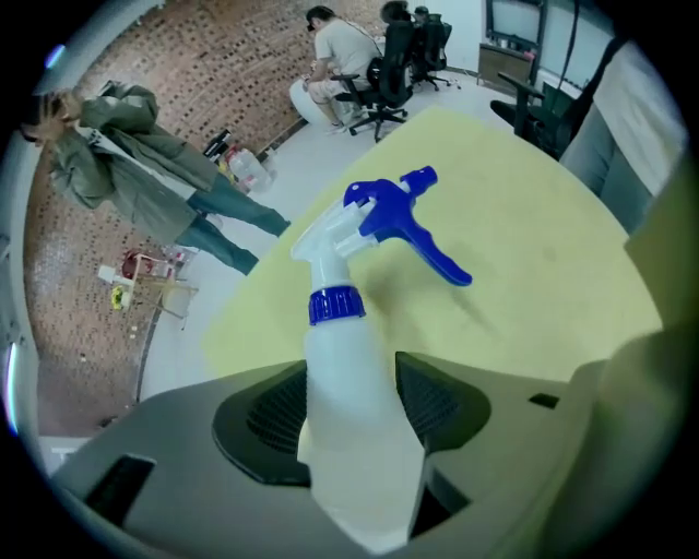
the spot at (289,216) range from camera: 124 centimeters
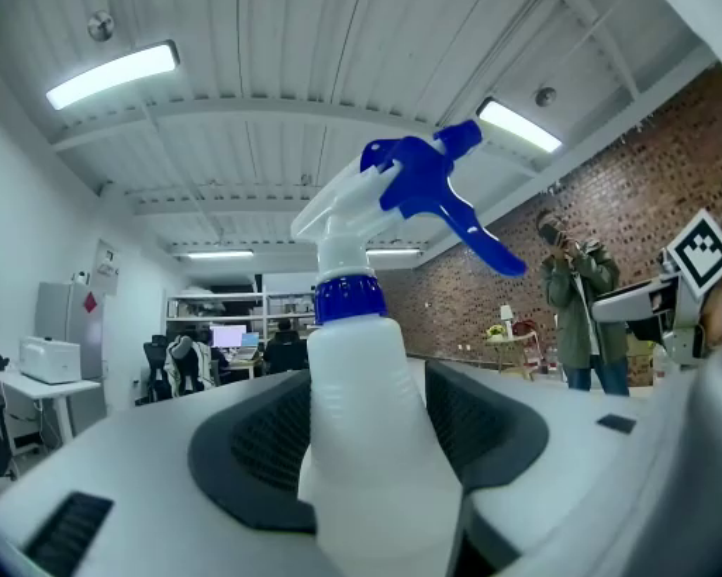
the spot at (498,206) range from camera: 279 centimeters
